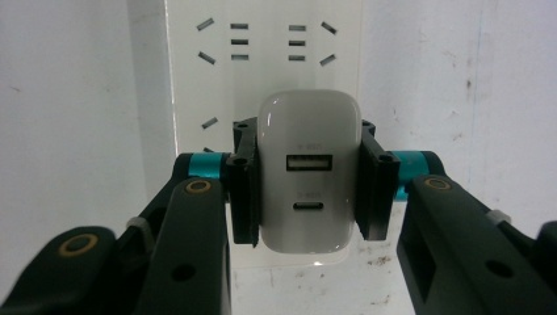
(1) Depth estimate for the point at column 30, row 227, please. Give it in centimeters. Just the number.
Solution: 16.1
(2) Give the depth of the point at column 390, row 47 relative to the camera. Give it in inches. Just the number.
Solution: 6.4
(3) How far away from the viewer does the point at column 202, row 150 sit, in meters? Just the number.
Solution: 0.133
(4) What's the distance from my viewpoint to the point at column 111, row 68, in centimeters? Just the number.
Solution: 14.7
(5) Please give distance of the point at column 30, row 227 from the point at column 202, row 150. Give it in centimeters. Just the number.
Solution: 11.8
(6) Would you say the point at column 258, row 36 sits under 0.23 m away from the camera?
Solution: yes
